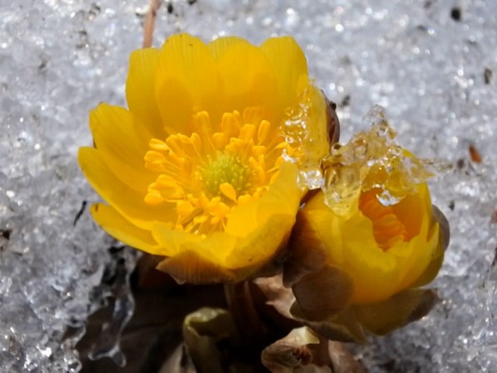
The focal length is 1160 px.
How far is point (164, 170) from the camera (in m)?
0.16
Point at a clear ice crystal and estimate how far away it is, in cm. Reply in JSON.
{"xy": [371, 167], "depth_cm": 15.1}
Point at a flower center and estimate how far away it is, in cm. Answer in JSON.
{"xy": [214, 167], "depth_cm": 15.9}
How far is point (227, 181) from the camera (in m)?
0.16
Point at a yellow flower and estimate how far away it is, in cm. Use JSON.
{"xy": [208, 153], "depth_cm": 16.4}
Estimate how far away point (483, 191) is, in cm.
19.0
